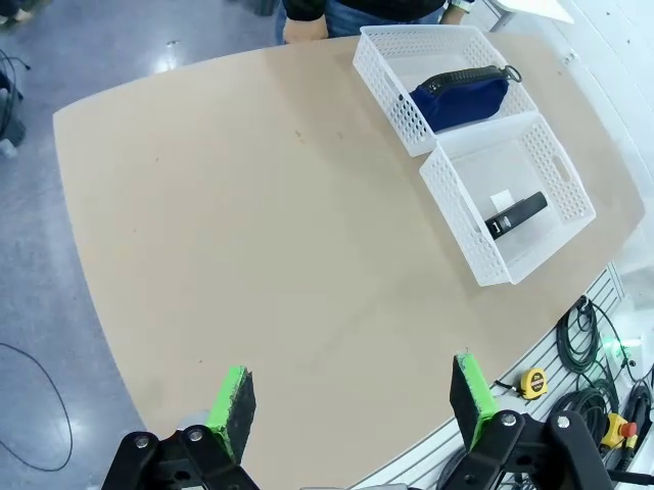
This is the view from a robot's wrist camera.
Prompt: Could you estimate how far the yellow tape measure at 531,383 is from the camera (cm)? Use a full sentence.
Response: The yellow tape measure at 531,383 lies at roughly 63.3 cm from the camera.

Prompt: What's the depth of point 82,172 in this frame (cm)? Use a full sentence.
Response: By my estimate, point 82,172 is 37.5 cm from the camera.

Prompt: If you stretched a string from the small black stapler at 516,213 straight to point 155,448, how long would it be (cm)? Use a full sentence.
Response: In the real scene, the small black stapler at 516,213 and point 155,448 are separated by 54.7 cm, point to point.

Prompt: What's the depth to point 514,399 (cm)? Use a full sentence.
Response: The photo places point 514,399 at a depth of 65.2 cm.

